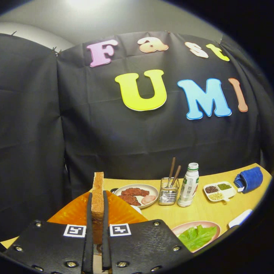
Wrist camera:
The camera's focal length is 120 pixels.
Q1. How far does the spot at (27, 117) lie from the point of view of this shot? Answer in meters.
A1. about 0.521 meters

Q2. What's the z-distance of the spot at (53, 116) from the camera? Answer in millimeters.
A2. about 740 millimeters

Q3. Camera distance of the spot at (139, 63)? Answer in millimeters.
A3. about 746 millimeters

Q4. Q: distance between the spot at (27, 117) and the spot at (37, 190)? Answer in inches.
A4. about 20.7 inches

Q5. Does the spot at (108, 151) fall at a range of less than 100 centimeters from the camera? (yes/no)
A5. yes

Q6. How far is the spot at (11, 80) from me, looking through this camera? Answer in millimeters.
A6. about 373 millimeters

